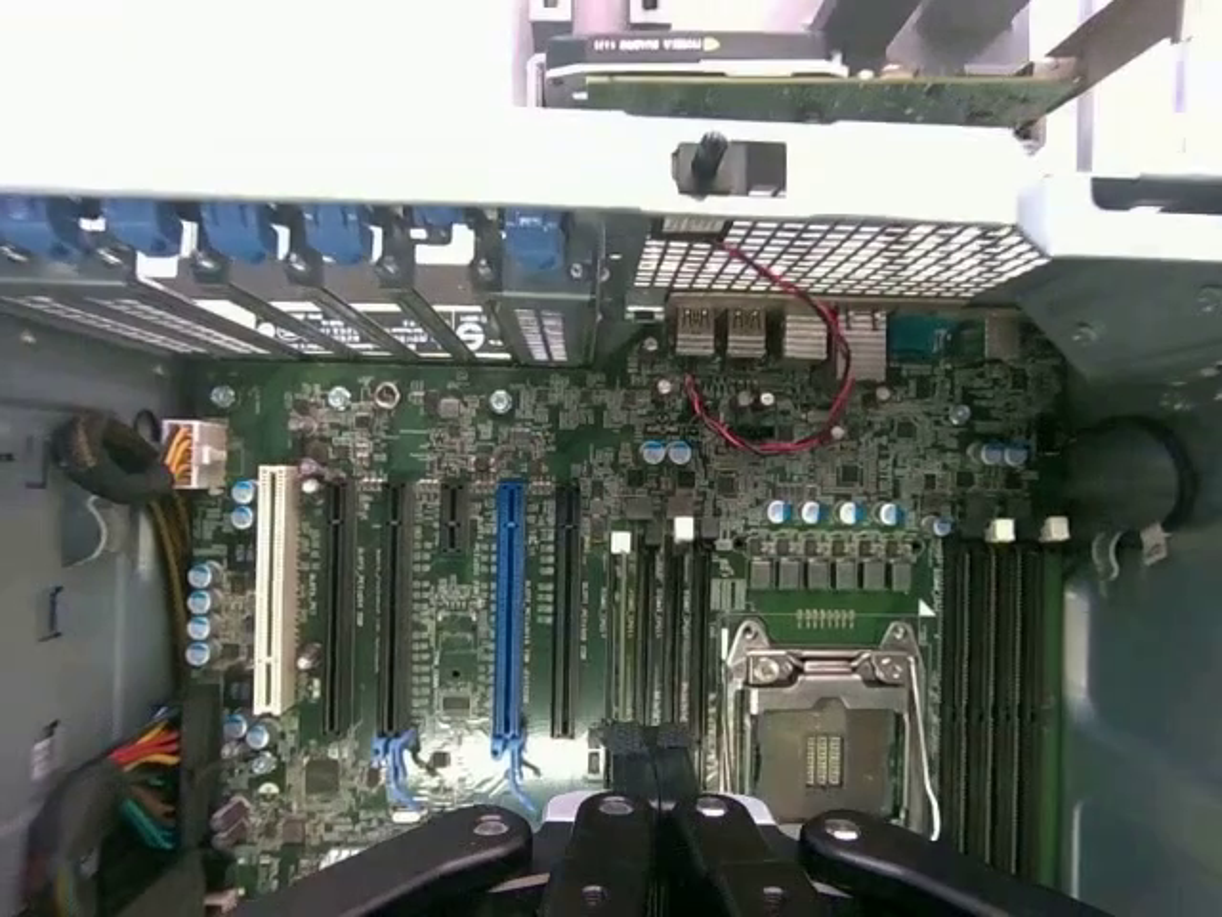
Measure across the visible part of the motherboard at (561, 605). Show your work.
Actual size ≈ 31.4 cm
Edge pixels: (205, 614), (1057, 594)
Size in the image = √((1057 - 205)² + (614 - 594)²) = 852 px
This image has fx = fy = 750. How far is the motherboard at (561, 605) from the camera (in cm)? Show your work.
Distance from the camera = focal length · actual size / size in the image = 750 · 31.4 / 852 = 27.6 cm
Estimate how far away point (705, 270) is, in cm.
22.0
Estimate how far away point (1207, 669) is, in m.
0.222
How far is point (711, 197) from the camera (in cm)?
12.8
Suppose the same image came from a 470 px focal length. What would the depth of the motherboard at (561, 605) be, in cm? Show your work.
Distance from the camera = focal length · actual size / size in the image = 470 · 31.4 / 852 = 17.3 cm
